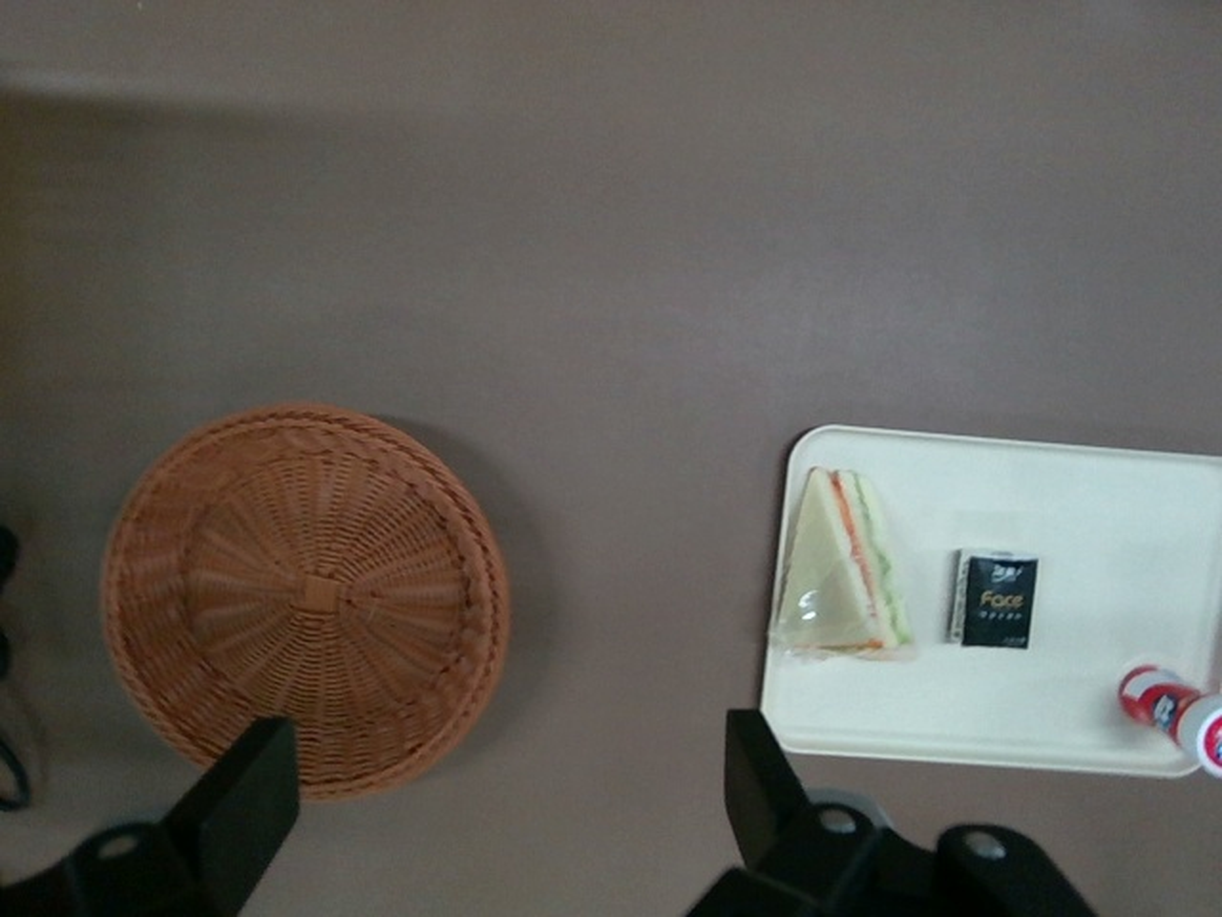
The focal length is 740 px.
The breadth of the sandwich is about 3.4 in.
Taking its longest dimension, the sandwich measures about 5.8 in.
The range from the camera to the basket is 22.8 in.
